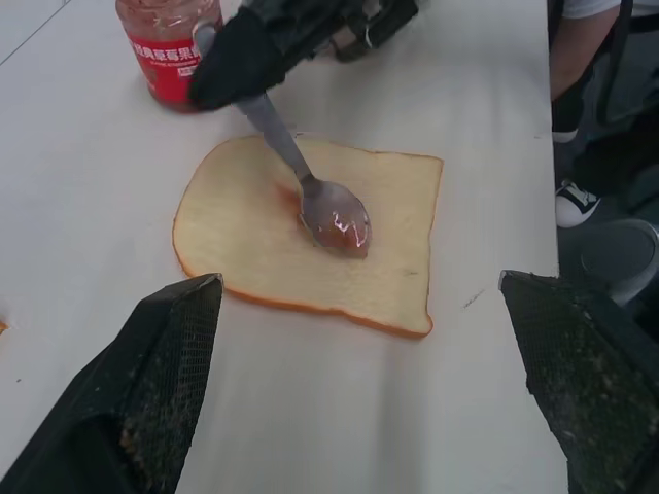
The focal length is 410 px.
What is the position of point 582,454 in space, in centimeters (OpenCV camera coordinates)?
(4.4, 3.6, 7.0)

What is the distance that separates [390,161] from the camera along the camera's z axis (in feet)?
0.813

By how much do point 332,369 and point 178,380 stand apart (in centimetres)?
13.5

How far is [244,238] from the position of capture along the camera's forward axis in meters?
0.220

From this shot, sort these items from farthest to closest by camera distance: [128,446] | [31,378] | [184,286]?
[31,378] > [184,286] > [128,446]

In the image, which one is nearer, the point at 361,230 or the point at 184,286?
the point at 184,286

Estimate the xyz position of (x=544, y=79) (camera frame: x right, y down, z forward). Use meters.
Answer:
(0.160, -0.128, 0.301)

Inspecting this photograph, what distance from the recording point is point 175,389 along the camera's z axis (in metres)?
0.071

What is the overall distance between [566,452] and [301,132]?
0.242 m

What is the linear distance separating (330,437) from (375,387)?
31mm

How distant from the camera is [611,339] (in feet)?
0.213

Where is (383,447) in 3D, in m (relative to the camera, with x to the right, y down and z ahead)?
(0.024, 0.089, 0.182)

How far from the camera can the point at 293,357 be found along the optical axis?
0.665ft

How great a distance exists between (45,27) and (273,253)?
323mm

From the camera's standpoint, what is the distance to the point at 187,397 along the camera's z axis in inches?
2.99

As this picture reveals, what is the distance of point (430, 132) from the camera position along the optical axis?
10.90 inches

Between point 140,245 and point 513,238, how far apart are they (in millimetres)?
220

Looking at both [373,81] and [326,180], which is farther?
[373,81]

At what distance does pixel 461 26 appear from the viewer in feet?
1.099

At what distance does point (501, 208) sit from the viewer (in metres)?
0.248

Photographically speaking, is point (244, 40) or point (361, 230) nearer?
point (244, 40)

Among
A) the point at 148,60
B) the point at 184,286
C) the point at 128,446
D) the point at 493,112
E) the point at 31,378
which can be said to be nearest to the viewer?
the point at 128,446

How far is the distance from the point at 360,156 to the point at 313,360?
124mm
